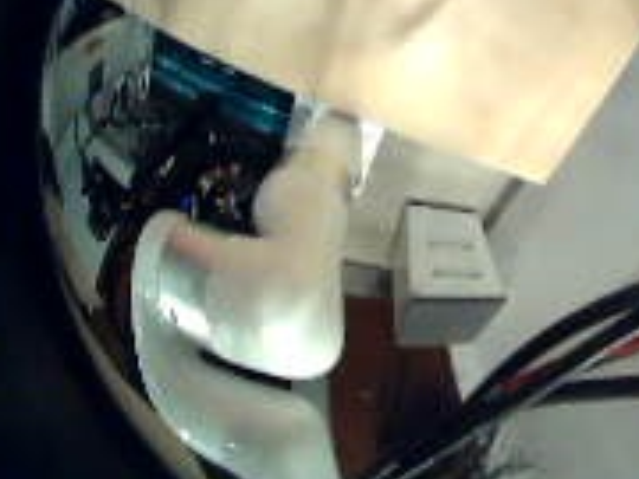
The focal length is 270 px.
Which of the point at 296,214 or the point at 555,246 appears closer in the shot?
the point at 296,214

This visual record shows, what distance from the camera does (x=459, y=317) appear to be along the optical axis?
1072 millimetres

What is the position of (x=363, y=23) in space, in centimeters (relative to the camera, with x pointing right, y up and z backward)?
(1.8, 23.1, -25.3)

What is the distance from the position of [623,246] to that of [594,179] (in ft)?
0.83

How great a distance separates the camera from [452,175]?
1141mm

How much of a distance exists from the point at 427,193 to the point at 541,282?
0.68 meters

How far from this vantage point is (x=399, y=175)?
1.23m

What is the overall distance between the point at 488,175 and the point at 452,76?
103.5 centimetres

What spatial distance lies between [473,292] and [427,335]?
0.35 m

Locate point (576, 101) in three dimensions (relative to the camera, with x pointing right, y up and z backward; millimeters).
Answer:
(327, 176, -209)

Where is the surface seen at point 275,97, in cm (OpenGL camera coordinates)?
(-8.6, 19.8, -41.9)

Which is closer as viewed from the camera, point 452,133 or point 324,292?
point 324,292

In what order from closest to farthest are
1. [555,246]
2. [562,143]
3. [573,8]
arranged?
1. [573,8]
2. [562,143]
3. [555,246]

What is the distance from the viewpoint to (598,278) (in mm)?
538

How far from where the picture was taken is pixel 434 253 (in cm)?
111.1

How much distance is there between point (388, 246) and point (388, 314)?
0.38 metres

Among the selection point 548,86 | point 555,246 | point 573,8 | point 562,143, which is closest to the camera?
point 573,8

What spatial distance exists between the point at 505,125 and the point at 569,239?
694mm

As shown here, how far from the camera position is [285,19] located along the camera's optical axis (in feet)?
0.93

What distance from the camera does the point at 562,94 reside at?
212 millimetres

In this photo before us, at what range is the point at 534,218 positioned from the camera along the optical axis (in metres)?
0.84

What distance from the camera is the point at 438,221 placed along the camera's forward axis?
1215mm

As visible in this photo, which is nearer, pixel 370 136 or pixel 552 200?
pixel 370 136
